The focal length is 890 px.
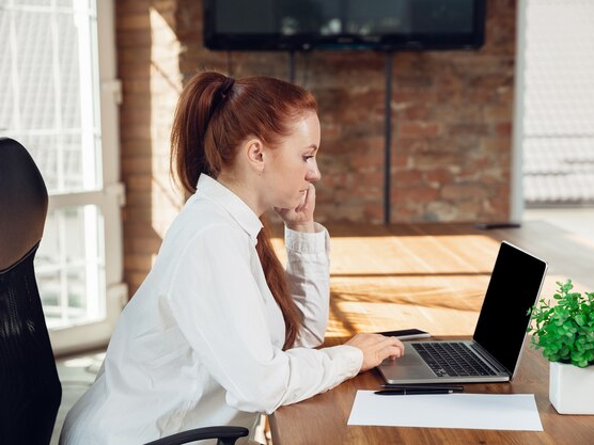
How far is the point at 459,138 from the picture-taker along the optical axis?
512 centimetres

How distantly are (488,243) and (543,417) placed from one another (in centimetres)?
179

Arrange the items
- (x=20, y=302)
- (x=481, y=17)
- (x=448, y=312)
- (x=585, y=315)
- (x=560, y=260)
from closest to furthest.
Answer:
1. (x=585, y=315)
2. (x=20, y=302)
3. (x=448, y=312)
4. (x=560, y=260)
5. (x=481, y=17)

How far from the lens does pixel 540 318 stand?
1.45m

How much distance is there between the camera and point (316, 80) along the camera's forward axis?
195 inches

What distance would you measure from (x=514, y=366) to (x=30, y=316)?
35.7 inches

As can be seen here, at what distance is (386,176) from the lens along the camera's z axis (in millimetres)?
4947

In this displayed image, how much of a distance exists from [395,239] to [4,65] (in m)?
2.20

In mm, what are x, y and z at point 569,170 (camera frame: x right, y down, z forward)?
(2062, -395, 6688)

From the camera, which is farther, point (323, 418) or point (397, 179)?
point (397, 179)

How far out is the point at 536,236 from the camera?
3.34m

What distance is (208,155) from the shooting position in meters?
1.68

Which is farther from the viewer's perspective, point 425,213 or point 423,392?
point 425,213

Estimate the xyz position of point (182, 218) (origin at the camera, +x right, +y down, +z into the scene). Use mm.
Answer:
(-208, -8, 1611)

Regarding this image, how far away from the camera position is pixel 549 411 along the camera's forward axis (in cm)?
145

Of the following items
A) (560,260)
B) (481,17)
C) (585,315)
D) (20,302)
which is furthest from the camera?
(481,17)

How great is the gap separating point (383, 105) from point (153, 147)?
1.31 metres

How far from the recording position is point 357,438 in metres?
1.36

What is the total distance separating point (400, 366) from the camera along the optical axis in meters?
1.68

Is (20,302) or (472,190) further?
(472,190)

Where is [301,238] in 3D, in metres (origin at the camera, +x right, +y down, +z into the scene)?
(0.01, 0.04, 1.97)

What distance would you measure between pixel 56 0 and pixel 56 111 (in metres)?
0.56

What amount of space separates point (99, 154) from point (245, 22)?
104 cm
